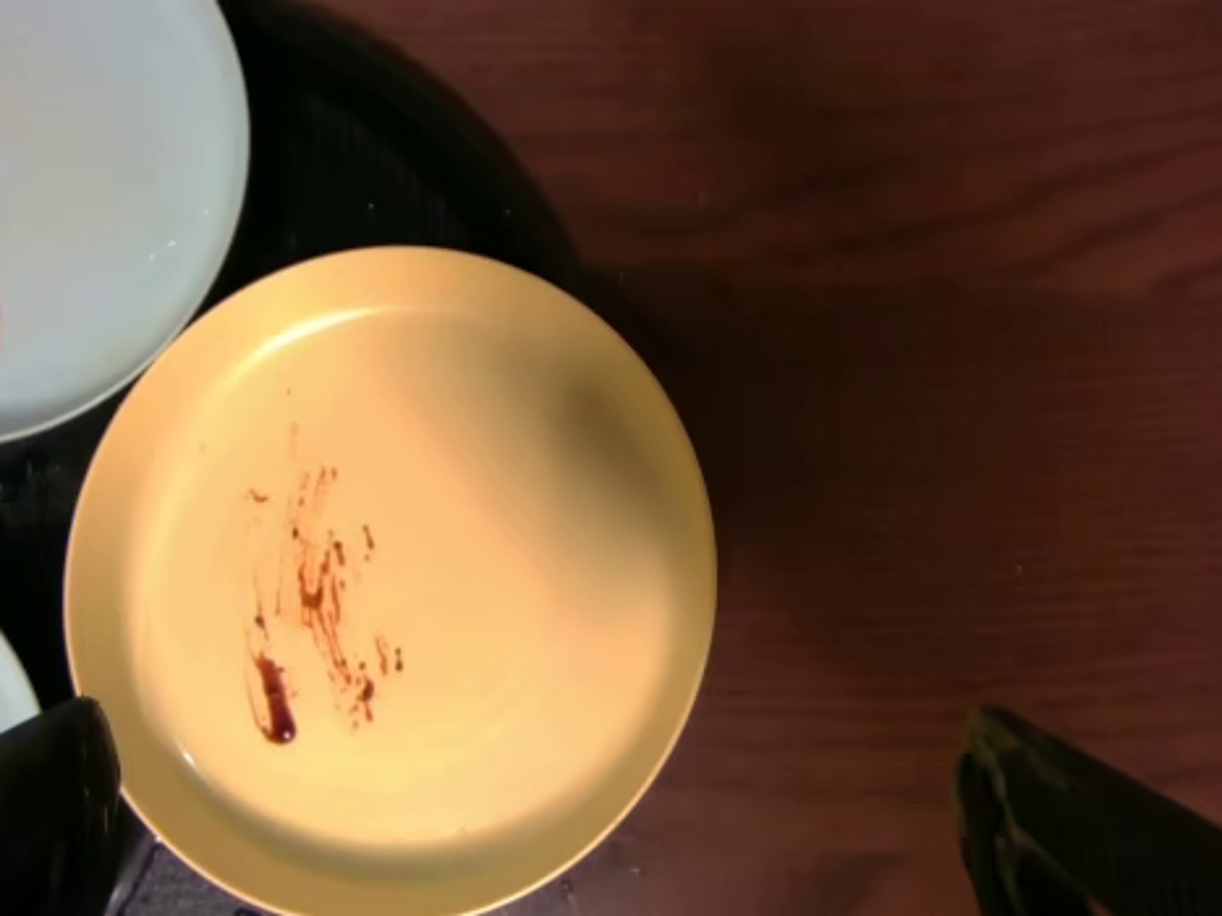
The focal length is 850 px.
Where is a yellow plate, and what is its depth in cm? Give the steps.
Location: (388, 577)
Endpoints: (69, 643), (711, 536)
Apparent size = sqrt((711 - 69)^2 + (643 - 536)^2) = 651 px
Physical size: about 18.6 cm
Depth = focal length * physical size / apparent size = 850 * 18.6 / 651 = 24.3 cm
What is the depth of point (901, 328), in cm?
27.9
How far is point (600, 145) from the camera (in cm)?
29.3
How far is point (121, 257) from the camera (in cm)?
27.4
